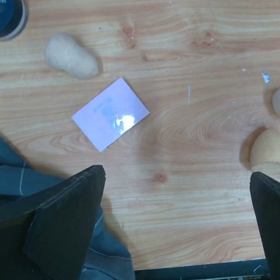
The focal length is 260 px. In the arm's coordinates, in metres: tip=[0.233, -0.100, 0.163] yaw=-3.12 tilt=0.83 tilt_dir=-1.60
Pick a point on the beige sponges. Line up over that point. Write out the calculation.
Beige sponges: pixel (268, 152)
Where the gripper would land: (172, 153)
Error right in the picture ≈ 0.102 m
Error up in the picture ≈ 0.006 m
Picture right, in the arm's axes = (cos(yaw), sin(yaw)) = (cos(-3.12), sin(-3.12)) = (-1.000, -0.022)
Picture up, in the arm's axes = (-sin(yaw), cos(yaw)) = (0.022, -1.000)
Move = error right × picture right + error up × picture up = 0.102 × (-1.000, -0.022) + 0.006 × (0.022, -1.000) = (-0.102, -0.008) m
Target = tip + move = (0.233, -0.100) + (-0.102, -0.008) = (0.131, -0.108) m
Distance to move = √((-0.102)² + (-0.008)²) = 0.102 m
Lined up to begin with (within 0.02 m)? 0.102 ≥ 0.02, so no
